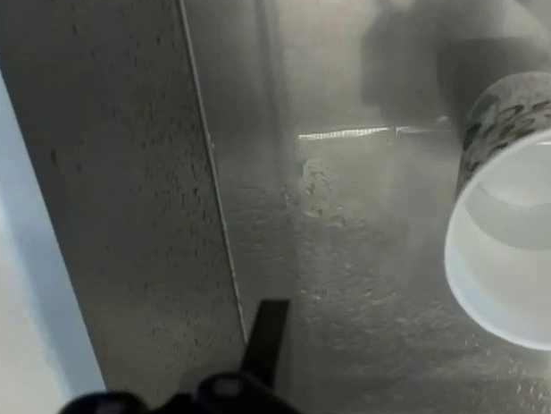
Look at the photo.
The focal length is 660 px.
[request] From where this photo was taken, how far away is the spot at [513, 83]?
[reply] approx. 28.5 centimetres
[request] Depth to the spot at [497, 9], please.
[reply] approx. 29.4 centimetres
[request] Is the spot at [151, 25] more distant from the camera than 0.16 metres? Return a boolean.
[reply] true
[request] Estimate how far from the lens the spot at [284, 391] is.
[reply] approx. 14.0 centimetres
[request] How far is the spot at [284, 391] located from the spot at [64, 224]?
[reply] approx. 10.8 centimetres
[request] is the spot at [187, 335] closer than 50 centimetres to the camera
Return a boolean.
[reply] true
